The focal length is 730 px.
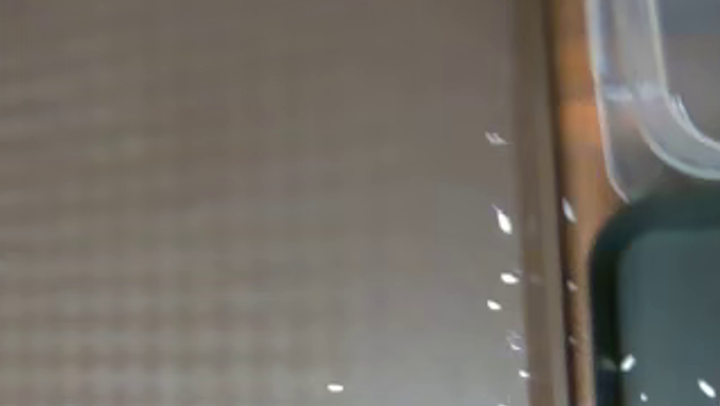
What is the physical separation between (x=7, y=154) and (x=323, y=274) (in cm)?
17.8

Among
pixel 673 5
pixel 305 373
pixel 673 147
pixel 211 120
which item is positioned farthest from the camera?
pixel 211 120

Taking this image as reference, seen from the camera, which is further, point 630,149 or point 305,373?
point 305,373

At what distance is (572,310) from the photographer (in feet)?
0.881

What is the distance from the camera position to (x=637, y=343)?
26.0cm

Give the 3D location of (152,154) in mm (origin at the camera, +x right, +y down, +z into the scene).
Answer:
(-95, -22, 332)

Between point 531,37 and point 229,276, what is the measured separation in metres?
0.157

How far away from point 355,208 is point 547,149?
78mm

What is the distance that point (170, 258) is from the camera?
12.72 inches

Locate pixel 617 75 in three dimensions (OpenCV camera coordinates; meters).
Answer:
(0.093, -0.046, 0.268)

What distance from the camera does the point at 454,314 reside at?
0.281 metres

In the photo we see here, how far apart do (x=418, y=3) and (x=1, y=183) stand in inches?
8.72

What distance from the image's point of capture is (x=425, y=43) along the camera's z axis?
0.296m

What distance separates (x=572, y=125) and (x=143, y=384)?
211mm

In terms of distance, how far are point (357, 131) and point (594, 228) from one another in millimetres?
100

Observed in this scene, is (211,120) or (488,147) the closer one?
(488,147)

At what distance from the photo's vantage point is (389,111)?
298 millimetres

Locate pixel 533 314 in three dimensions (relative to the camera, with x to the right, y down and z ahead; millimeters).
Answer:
(64, 41, 271)

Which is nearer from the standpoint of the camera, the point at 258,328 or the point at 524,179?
the point at 524,179

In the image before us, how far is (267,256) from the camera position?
0.308 metres

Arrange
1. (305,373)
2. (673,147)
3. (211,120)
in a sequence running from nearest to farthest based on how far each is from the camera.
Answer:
(673,147), (305,373), (211,120)

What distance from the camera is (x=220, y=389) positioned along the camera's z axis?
309 millimetres

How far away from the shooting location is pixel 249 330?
0.307 m
